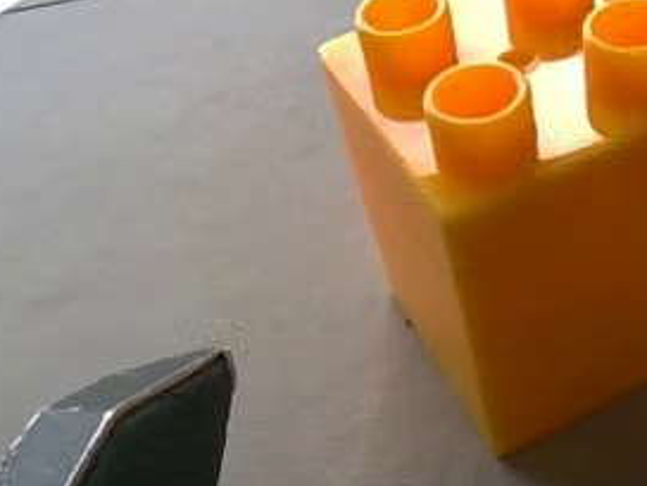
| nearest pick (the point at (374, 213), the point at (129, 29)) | The point at (374, 213). |
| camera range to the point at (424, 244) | 9.4 cm. |
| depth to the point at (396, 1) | 9.7 cm. |
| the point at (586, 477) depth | 10.0 cm. |
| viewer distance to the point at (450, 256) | 8.7 cm. |
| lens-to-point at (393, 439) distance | 11.0 cm. |
